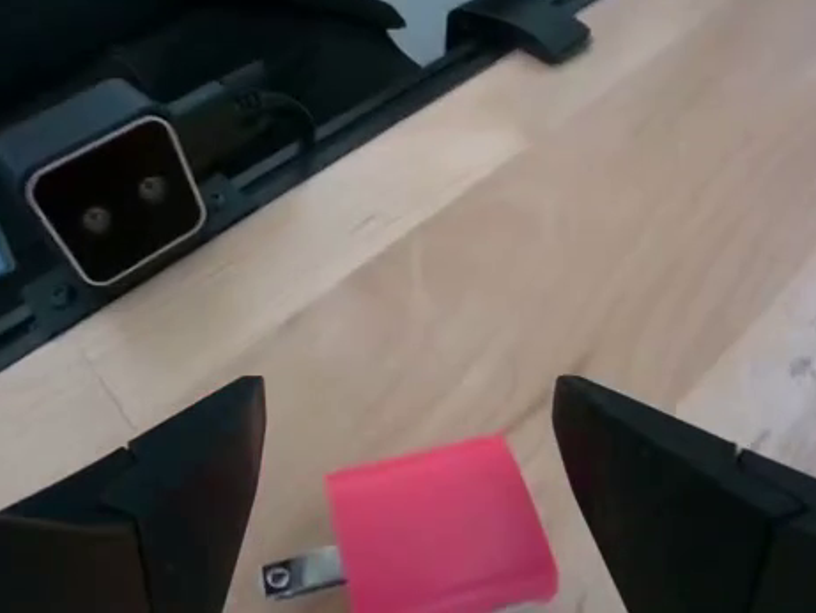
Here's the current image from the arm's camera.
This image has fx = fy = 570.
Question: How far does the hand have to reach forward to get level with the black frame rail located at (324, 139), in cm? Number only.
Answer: 13.7

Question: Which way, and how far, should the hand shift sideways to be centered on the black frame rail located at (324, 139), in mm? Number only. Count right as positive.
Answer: -22

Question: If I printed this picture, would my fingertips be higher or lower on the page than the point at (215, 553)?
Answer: higher

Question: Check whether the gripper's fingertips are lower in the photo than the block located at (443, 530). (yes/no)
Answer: no

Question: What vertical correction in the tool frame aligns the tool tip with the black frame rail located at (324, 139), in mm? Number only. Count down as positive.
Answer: -36

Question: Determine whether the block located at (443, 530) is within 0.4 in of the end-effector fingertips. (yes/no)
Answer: no

